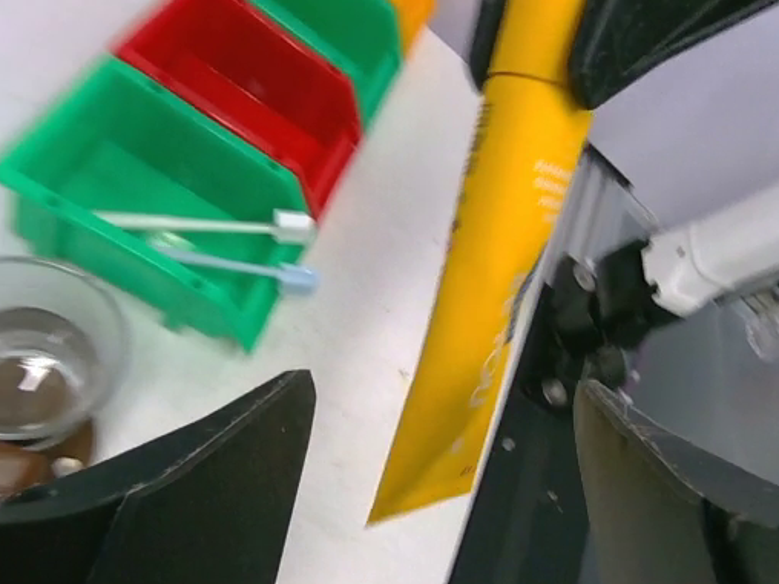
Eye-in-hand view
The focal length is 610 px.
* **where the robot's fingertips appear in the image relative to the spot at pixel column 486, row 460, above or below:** above
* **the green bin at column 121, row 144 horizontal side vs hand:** left
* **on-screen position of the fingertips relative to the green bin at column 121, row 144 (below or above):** below
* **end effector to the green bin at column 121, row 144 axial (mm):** 298
